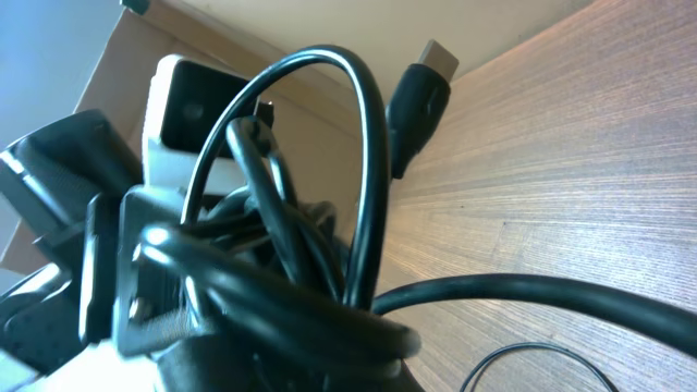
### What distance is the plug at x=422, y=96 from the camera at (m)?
0.123 m from the camera.

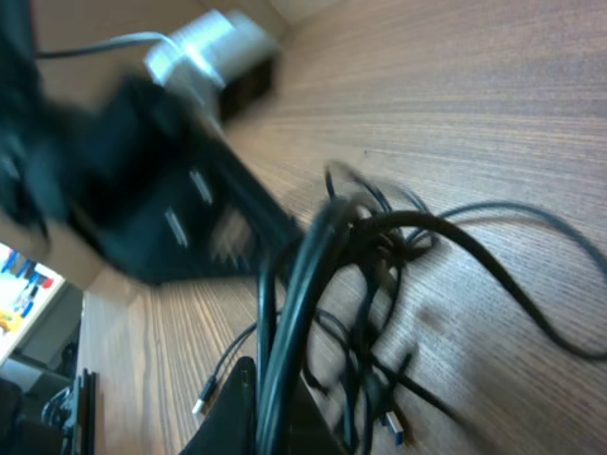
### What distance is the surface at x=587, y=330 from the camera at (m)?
0.196 m from the camera.

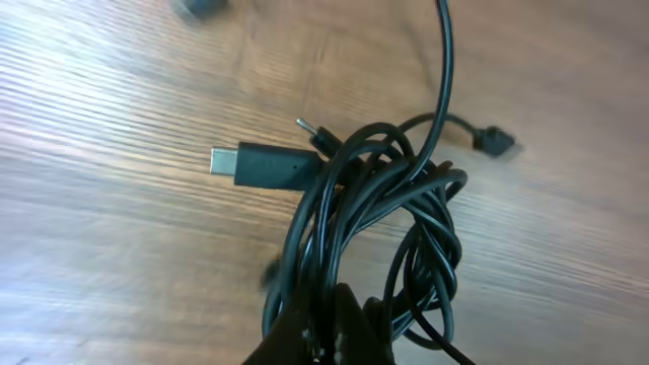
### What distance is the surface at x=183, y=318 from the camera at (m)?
0.174 m from the camera.

